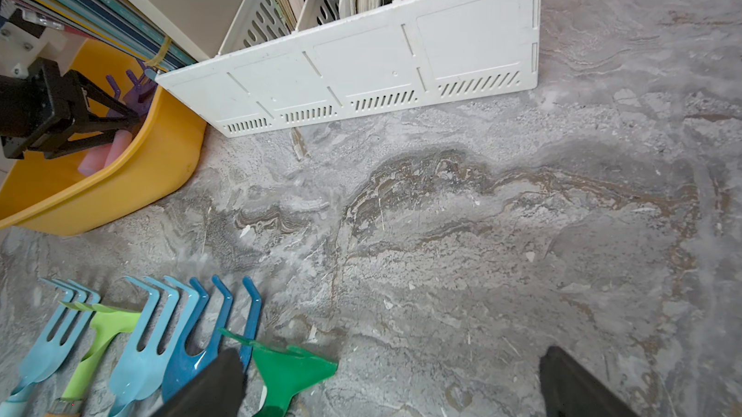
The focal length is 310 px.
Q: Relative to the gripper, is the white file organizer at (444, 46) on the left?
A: no
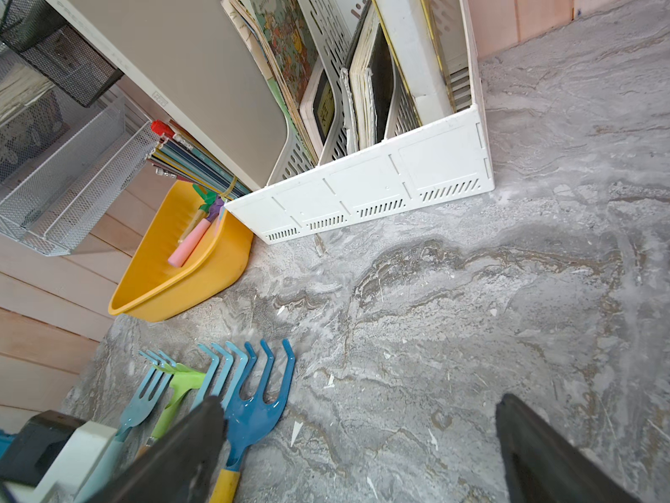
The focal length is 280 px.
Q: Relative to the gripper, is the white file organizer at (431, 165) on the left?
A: no
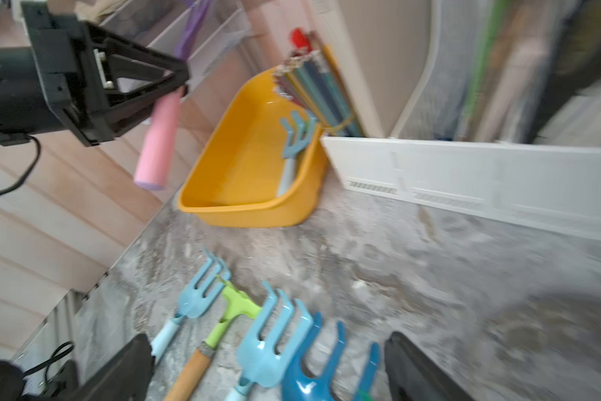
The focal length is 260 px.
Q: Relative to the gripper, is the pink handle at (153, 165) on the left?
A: yes
